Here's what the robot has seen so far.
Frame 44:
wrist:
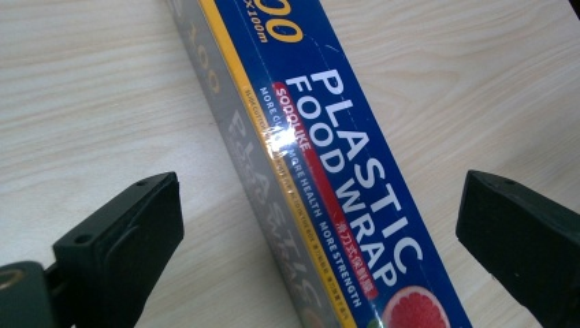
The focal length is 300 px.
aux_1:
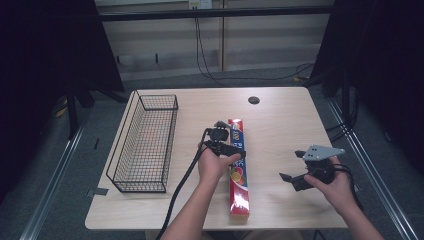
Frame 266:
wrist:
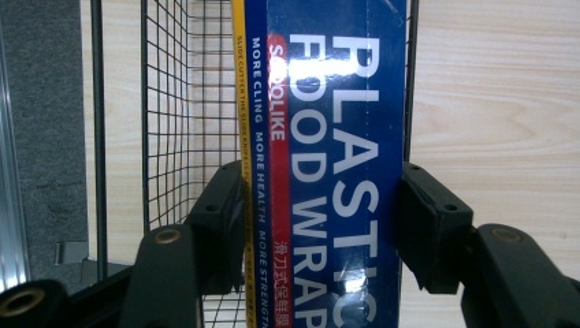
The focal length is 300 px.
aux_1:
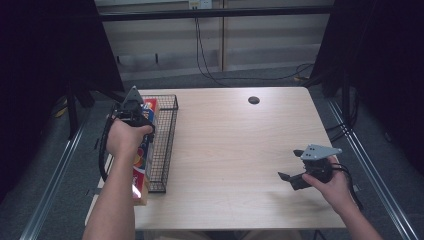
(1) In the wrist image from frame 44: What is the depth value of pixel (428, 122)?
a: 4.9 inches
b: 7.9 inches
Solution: b
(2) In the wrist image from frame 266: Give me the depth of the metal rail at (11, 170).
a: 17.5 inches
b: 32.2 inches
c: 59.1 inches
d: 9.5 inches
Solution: b
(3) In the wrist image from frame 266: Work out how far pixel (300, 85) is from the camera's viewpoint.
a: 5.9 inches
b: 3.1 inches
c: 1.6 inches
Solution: b
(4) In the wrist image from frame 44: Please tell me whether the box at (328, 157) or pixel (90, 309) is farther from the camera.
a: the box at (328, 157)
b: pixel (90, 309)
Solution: a
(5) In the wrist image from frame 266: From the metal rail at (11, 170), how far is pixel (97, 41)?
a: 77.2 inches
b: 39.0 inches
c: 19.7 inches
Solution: b
